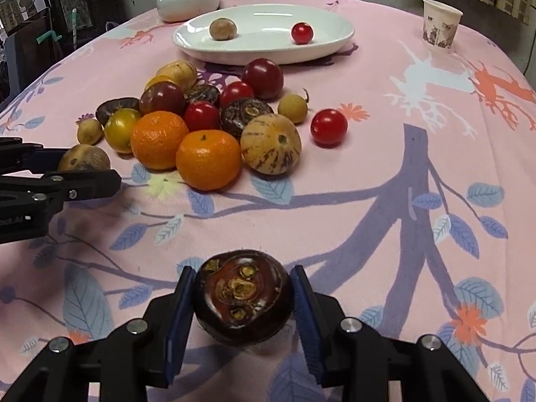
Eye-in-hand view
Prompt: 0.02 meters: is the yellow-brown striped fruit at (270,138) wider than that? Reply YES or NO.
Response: YES.

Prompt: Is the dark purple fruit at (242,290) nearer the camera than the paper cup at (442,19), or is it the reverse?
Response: The dark purple fruit.

